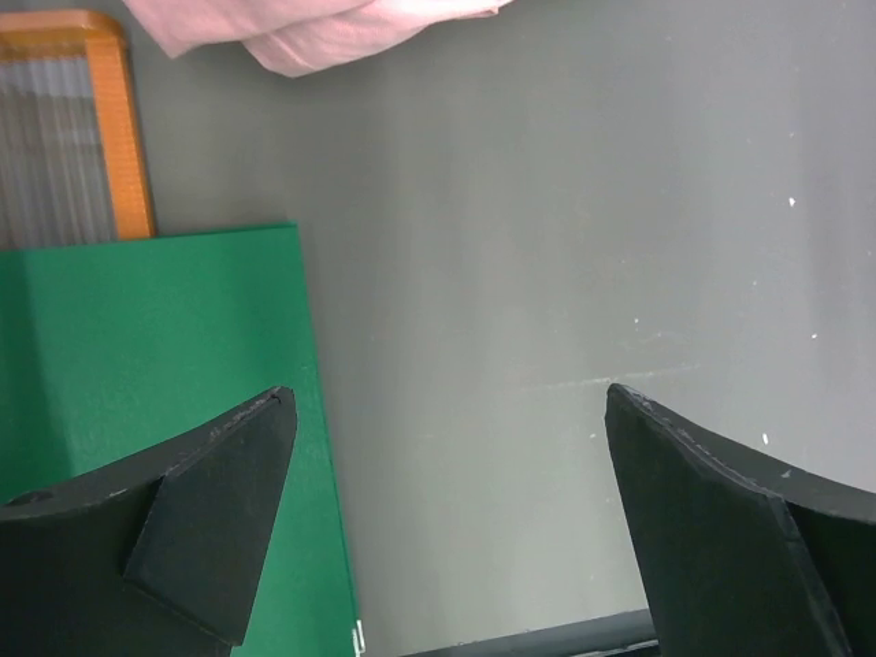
Operator: Which way should the wrist camera pan, left or right, to push the pink cloth near (299, 37) out of the image soonest?
Robot: right
Operator: Should a rope on the pink cloth near (299, 37) be pulled rightwards to centre it in the frame?
Robot: yes
